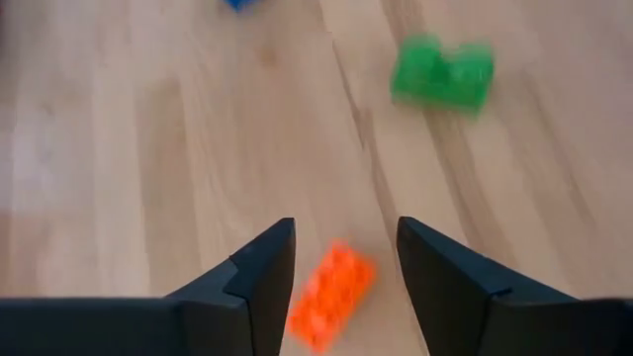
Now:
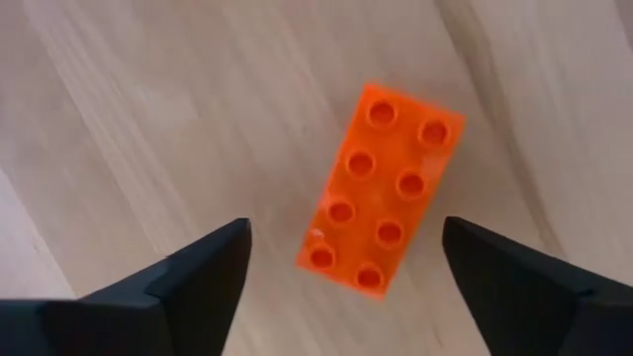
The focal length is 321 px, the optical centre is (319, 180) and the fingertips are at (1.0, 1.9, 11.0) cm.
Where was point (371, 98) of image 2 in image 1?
[334, 253]
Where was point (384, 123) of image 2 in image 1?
[338, 264]
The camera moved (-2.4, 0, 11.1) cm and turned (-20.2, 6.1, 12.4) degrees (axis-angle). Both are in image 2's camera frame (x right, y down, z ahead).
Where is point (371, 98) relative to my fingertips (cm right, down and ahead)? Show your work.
In image 1: (334, 253)
Lens distortion: small
Corrected for the turn = (334, 253) rotated by (20.2, -6.1, -12.4) degrees = (303, 138)
Disparity in x = 303 - 371 = -68 px
Pixels from centre = 303 - 319 = -16 px
Depth = (focal length × move right - pixels from centre × move ahead) / disparity = (321 × (-2.4) - (-16) × 11.1) / (-68) = (-770.4 - (-177.6)) / (-68) = -592.8 / (-68) = 8.7 cm
Right of the camera = (x - centre x) × depth / focal length = (371 - 319) × 8.7 / 321 = 1.4 cm
Down from the camera = (y - centre y) × depth / focal length = (98 - 180) × 8.7 / 321 = -2.2 cm
Offset = (right, down, depth) - fingertips = (1.4, -2.2, 8.7) - (1.0, 1.9, 11.0) = (0.4, -4.1, -2.3) cm
Is that point where the fingertips would close? no
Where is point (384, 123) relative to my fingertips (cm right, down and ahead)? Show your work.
In image 1: (338, 264)
Lens distortion: small
Corrected for the turn = (338, 264) rotated by (20.2, -6.1, -12.4) degrees = (309, 147)
Disparity in x = 309 - 384 = -75 px
Pixels from centre = 309 - 319 = -10 px
Depth = (focal length × move right - pixels from centre × move ahead) / disparity = (321 × (-2.4) - (-10) × 11.1) / (-75) = (-770.4 - (-111)) / (-75) = -659.4 / (-75) = 8.8 cm
Right of the camera = (x - centre x) × depth / focal length = (384 - 319) × 8.8 / 321 = 1.8 cm
Down from the camera = (y - centre y) × depth / focal length = (123 - 180) × 8.8 / 321 = -1.6 cm
Offset = (right, down, depth) - fingertips = (1.8, -1.6, 8.8) - (1.0, 1.9, 11.0) = (0.8, -3.5, -2.2) cm
Is that point where the fingertips would close? no
